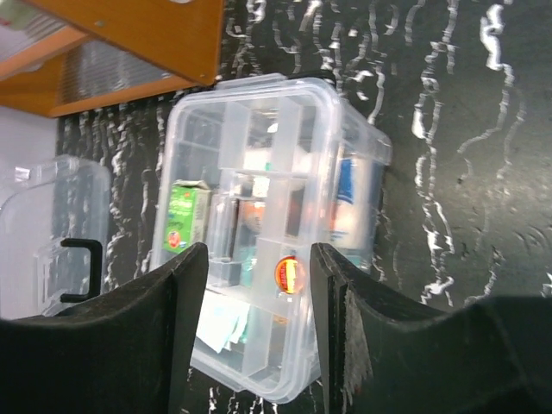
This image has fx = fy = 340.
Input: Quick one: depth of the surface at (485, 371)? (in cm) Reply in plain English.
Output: Its depth is about 3.4 cm.
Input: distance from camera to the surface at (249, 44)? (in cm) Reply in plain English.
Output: The surface at (249, 44) sits about 41.9 cm away.
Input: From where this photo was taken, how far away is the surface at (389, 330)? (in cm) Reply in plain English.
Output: It's about 5.0 cm away.
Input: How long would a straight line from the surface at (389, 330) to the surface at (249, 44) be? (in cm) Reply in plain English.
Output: Somewhere around 43.4 cm.
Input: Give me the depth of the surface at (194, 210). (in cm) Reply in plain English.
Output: I'd estimate 27.6 cm.
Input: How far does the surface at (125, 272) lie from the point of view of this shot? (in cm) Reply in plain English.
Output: 54.9 cm, roughly.
